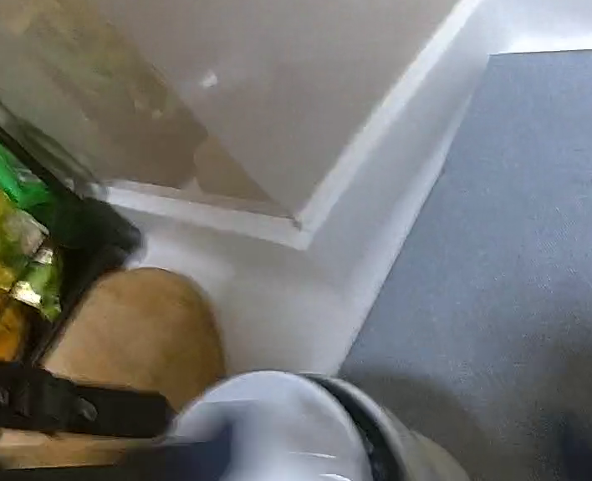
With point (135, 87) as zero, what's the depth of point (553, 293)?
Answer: -0.043 meters.
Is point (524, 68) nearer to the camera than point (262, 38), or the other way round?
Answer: Point (262, 38).
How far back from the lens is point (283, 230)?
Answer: 0.366 meters.
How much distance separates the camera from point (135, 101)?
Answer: 0.339 meters.
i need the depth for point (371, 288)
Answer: 0.365 meters.
